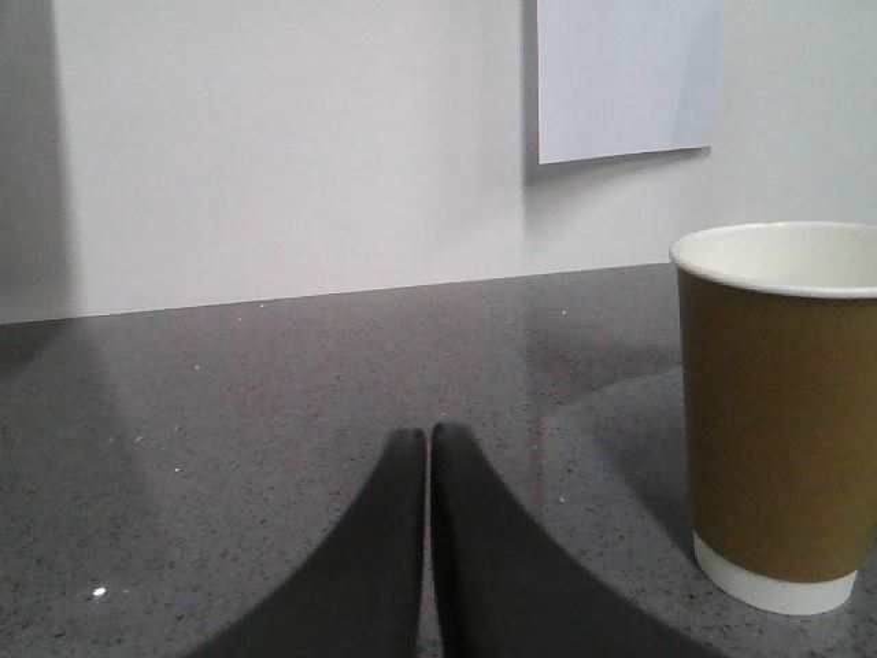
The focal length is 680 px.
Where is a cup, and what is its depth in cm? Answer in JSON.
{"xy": [777, 298], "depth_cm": 21.3}
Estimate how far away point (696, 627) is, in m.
0.244
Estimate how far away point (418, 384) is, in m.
0.442
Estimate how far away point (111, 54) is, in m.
0.582
